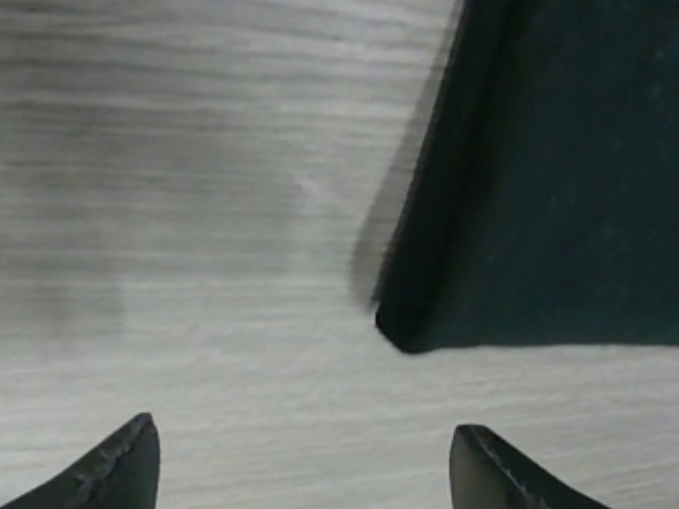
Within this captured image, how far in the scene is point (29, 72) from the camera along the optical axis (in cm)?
13.3

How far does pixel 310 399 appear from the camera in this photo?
19.7 cm

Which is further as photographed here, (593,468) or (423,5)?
(593,468)

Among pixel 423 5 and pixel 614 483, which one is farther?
pixel 614 483

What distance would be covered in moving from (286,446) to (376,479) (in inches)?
1.42

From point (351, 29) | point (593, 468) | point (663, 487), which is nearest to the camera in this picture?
point (351, 29)

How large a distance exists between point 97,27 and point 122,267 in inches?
1.81

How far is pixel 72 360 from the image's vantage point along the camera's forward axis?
0.163 m

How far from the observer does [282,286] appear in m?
0.176

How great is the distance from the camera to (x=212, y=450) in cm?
19.2

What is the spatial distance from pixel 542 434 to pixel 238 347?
11.4 cm

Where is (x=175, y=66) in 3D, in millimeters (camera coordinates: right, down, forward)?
(-28, -32, 142)

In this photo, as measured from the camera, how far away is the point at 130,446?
0.412 ft

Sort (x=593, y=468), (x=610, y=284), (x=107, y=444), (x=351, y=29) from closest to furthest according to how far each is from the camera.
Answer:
1. (x=107, y=444)
2. (x=351, y=29)
3. (x=610, y=284)
4. (x=593, y=468)

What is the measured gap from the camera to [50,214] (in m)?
0.146

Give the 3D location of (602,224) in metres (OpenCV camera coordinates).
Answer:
(0.060, -0.007, 0.188)

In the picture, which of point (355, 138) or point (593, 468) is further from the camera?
point (593, 468)

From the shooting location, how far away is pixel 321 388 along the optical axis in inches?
7.74

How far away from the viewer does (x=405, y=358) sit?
203mm

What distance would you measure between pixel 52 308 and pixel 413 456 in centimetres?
11.4

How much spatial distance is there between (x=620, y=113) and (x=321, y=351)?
0.085 m

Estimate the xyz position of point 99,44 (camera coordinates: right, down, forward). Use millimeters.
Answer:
(-39, -34, 135)

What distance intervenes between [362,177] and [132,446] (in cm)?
7.4
